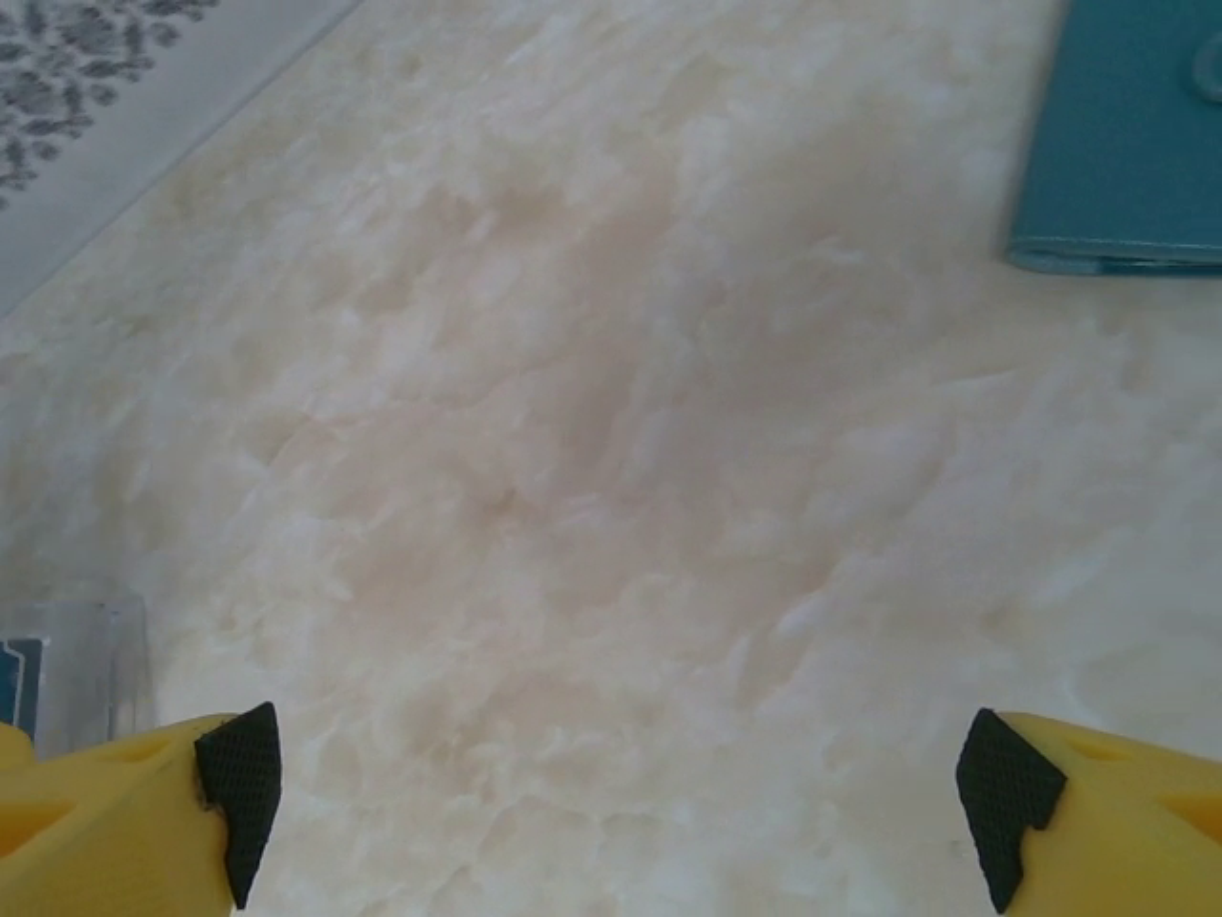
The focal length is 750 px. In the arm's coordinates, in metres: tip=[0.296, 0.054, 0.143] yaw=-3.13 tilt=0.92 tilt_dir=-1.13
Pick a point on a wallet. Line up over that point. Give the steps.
Wallet: at (1127, 144)
Spot straight below the gripper: (850, 745)
Gap right in the picture ≈ 0.095 m
Gap up in the picture ≈ 0.151 m
Picture right, in the arm's axes = (cos(yaw), sin(yaw)) = (cos(-3.13), sin(-3.13)) = (-1.000, -0.012)
Picture up, in the arm's axes = (-sin(yaw), cos(yaw)) = (0.012, -1.000)
Move = gap right × picture right + gap up × picture up = 0.095 × (-1.000, -0.012) + 0.151 × (0.012, -1.000) = (-0.093, -0.152) m
Target = tip + move = (0.296, 0.054) + (-0.093, -0.152) = (0.203, -0.098) m
Distance to move = √((-0.093)² + (-0.152)²) = 0.178 m
Already lined up (within 0.02 m)? 0.178 ≥ 0.02, so no
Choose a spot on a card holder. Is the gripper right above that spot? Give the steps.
Card holder: at (77, 669)
Spot straight below the gripper: (850, 745)
Gap right in the picture ≈ -0.366 m
Gap up in the picture ≈ 0.036 m
Picture right, in the arm's axes = (cos(yaw), sin(yaw)) = (cos(-3.13), sin(-3.13)) = (-1.000, -0.012)
Picture up, in the arm's axes = (-sin(yaw), cos(yaw)) = (0.012, -1.000)
Move = gap right × picture right + gap up × picture up = -0.366 × (-1.000, -0.012) + 0.036 × (0.012, -1.000) = (0.366, -0.032) m
Target = tip + move = (0.296, 0.054) + (0.366, -0.032) = (0.662, 0.022) m
Distance to move = √(0.366² + (-0.032)²) = 0.367 m
Lined up (within 0.02 m)? 0.367 ≥ 0.02, so no
